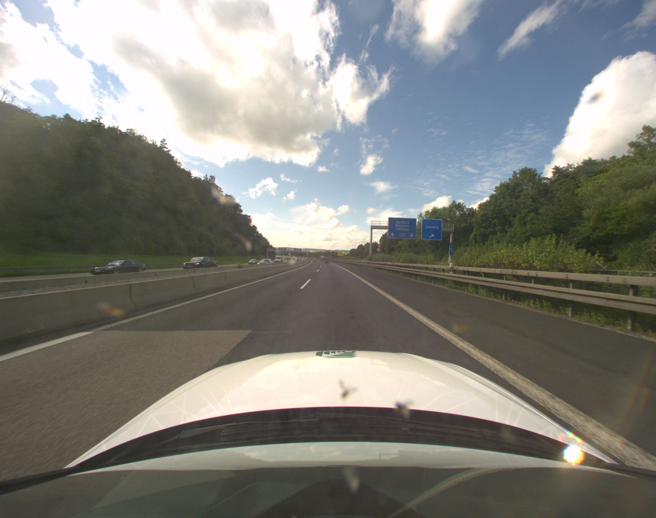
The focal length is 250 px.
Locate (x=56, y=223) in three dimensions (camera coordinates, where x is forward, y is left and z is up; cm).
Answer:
(4026, 4524, 545)

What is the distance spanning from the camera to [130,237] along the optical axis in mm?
53726

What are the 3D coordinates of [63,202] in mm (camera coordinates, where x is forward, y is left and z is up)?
(42053, 46069, 9253)

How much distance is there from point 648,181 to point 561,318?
29.0 metres

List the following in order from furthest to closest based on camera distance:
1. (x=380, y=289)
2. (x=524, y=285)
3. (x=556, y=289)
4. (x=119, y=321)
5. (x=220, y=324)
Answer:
(x=380, y=289) → (x=524, y=285) → (x=556, y=289) → (x=119, y=321) → (x=220, y=324)

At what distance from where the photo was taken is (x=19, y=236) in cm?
3751

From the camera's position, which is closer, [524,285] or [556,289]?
[556,289]

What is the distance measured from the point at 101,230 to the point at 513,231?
2704 inches

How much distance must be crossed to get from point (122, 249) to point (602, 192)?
76037 millimetres

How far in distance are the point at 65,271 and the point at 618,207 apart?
2105 inches

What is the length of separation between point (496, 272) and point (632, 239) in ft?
75.4

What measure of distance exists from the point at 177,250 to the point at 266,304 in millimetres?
73397

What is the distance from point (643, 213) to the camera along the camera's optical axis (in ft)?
68.5

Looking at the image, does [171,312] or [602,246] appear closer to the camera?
[171,312]

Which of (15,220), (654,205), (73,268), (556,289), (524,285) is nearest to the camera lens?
(556,289)

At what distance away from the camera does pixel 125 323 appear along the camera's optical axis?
6046 millimetres

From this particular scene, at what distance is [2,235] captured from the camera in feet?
119

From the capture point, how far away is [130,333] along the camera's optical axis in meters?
5.16

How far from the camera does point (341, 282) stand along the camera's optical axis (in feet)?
51.7

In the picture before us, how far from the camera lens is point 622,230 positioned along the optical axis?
2076cm

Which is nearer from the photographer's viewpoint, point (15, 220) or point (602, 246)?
point (602, 246)

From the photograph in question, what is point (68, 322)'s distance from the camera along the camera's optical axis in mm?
5704

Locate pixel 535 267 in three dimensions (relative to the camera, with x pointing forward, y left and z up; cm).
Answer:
(832, -688, -35)
